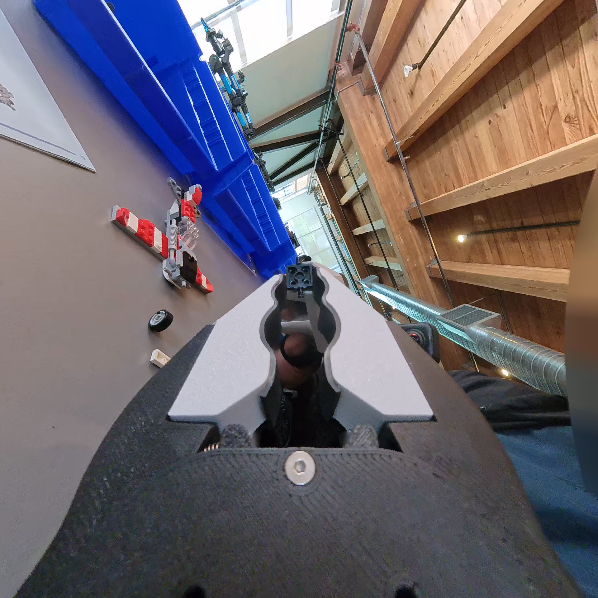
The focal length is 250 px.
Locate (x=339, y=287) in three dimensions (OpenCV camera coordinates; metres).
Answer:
(0.019, -0.005, 0.115)

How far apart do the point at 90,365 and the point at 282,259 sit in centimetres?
49.2

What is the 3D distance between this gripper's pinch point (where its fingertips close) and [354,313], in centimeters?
6.1

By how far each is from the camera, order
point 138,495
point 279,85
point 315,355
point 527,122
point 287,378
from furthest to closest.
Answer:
point 279,85 > point 527,122 > point 287,378 > point 315,355 > point 138,495

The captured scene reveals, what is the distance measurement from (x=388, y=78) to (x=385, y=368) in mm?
5590

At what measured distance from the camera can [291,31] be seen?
11.154ft

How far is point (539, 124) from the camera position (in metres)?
2.348

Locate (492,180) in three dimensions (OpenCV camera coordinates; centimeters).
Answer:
(211.9, -129.4, 274.6)

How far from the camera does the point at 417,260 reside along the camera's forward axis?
4984 millimetres

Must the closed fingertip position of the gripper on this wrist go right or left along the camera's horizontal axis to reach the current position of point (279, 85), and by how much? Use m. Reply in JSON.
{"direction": "left", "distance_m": 0.329}

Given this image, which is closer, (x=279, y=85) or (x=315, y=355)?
(x=315, y=355)

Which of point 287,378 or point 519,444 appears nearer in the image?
point 287,378

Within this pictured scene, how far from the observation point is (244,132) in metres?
2.447

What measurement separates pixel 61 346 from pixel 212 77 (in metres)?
0.520

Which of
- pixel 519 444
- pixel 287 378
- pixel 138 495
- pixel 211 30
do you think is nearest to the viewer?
pixel 138 495

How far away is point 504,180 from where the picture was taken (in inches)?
102.45

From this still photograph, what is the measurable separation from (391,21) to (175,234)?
15.110 feet

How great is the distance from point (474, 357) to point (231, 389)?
5.525 m

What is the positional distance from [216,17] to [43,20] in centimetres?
392.7

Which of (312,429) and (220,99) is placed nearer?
(312,429)

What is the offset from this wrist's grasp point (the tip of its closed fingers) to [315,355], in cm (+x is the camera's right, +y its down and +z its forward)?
(1.4, 6.5, 6.3)

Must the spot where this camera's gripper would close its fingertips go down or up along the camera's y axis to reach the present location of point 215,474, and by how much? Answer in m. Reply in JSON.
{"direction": "down", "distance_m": 0.051}

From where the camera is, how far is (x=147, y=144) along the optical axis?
0.977 ft

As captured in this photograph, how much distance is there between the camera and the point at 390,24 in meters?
3.147

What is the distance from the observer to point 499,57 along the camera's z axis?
7.656 feet

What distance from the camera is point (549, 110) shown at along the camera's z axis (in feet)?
7.320

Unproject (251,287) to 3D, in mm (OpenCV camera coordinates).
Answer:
(-90, -21, 479)
